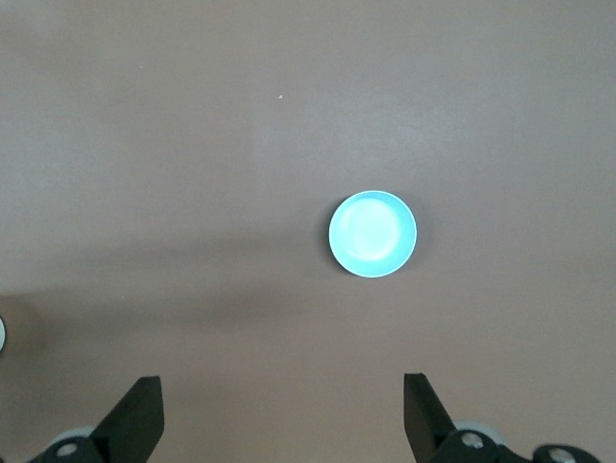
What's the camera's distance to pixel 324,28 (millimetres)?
565 mm.
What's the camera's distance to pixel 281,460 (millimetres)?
651 mm.
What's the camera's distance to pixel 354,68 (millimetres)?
572 mm.
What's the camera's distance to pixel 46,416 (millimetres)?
641 mm.
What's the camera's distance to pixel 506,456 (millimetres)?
103 mm.
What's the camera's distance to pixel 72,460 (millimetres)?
99 mm.
